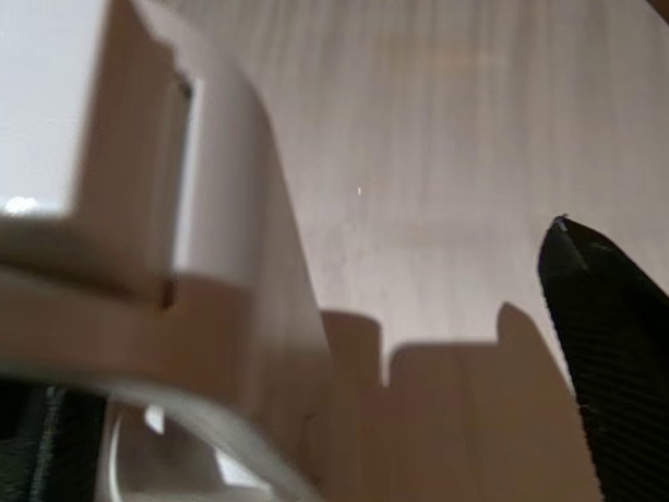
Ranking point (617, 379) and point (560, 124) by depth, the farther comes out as point (560, 124).
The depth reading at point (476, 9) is 27.9 centimetres.
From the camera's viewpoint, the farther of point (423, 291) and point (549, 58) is point (549, 58).
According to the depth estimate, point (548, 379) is 21.8 centimetres from the camera.
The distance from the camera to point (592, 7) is 27.8 centimetres.
